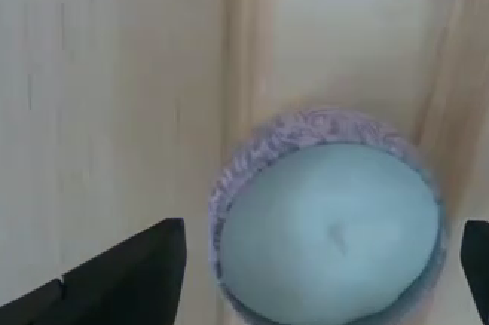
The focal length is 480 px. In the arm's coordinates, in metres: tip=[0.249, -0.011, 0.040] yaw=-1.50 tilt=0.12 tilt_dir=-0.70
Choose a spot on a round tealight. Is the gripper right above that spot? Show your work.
Round tealight: at (327, 236)
Spot straight below the gripper: (328, 238)
Gap right in the image: about -0.002 m
Gap up in the image: about 0.003 m
Image right, in the arm's axes = (cos(yaw), sin(yaw)) = (cos(-1.50), sin(-1.50)) = (0.071, -0.997)
Image up, in the arm's axes = (-sin(yaw), cos(yaw)) = (0.997, 0.071)
Move = gap right * image right + gap up * image up = -0.002 * (0.071, -0.997) + 0.003 * (0.997, 0.071) = (0.003, 0.002) m
Target = tip + move = (0.249, -0.011) + (0.003, 0.002) = (0.252, -0.009) m
Distance to move = sqrt(0.003^2 + 0.002^2) = 0.004 m
Lined up (within 0.02 m)? 0.004 < 0.02, so yes
